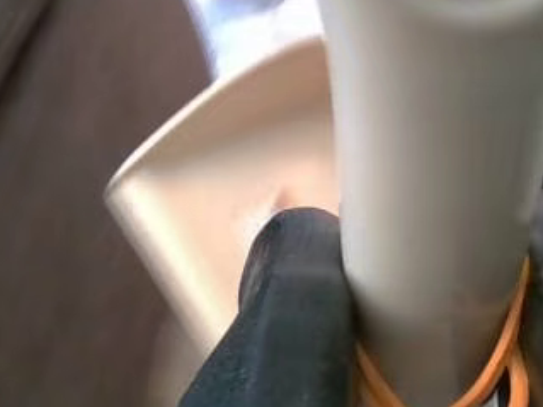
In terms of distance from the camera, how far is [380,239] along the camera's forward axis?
0.07 metres

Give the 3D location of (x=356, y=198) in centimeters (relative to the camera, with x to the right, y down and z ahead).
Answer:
(0.9, -0.1, 6.9)

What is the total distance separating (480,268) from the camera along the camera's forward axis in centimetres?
6.9

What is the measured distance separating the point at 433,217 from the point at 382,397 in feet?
0.07

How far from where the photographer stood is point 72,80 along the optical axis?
88.5 centimetres

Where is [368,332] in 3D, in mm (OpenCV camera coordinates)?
(11, 14, 77)

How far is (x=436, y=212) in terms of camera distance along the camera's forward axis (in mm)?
65

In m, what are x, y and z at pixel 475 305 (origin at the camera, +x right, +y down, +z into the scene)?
(0.022, 0.011, 0.072)

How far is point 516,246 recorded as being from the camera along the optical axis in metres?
0.07

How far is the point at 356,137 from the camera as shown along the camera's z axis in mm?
66

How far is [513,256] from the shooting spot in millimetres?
70

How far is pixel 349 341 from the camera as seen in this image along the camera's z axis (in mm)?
66

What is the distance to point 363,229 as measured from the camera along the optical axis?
2.75 inches
